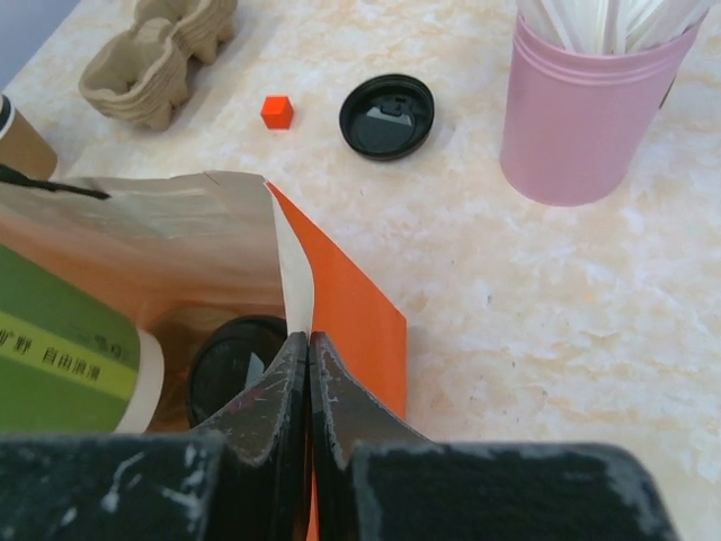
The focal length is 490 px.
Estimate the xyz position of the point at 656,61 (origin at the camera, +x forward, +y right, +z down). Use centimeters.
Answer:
(30.0, 17.4, -12.3)

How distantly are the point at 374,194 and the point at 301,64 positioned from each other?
211 mm

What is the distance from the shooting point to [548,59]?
1.034 feet

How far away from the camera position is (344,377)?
10.6 cm

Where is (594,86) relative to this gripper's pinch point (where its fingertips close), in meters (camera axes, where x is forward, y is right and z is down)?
(0.165, 0.160, -0.136)

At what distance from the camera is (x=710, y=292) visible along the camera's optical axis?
0.382 m

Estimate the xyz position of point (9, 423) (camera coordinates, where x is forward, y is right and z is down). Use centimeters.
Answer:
(13.9, -10.7, 4.7)

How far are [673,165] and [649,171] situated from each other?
0.064 feet

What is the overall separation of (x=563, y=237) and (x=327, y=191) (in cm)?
21.8

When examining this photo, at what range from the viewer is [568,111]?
33.7cm

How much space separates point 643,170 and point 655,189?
20 mm

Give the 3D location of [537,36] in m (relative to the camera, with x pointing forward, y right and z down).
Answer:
(0.312, 0.110, -0.146)

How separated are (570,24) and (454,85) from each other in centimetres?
22.9

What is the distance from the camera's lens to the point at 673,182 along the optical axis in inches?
16.72

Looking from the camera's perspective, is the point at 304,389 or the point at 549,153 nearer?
the point at 304,389

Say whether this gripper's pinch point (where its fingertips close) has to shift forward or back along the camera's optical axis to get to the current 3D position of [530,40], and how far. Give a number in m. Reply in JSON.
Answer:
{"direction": "forward", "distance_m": 0.170}

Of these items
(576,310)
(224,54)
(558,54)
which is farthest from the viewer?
(224,54)

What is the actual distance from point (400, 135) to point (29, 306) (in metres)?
0.387

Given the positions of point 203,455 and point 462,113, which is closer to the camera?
point 203,455

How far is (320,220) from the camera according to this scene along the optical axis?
0.470 meters

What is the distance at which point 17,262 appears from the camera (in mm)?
154

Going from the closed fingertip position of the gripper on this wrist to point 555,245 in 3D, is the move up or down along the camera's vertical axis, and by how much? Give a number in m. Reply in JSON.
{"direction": "up", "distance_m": 0.042}

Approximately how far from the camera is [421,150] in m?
0.484

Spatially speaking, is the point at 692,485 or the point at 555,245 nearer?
the point at 692,485

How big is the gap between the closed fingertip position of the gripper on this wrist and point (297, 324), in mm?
7

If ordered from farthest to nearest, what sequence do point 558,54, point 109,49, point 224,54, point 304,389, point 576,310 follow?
point 224,54 → point 109,49 → point 576,310 → point 558,54 → point 304,389

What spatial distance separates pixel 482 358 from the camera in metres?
0.388
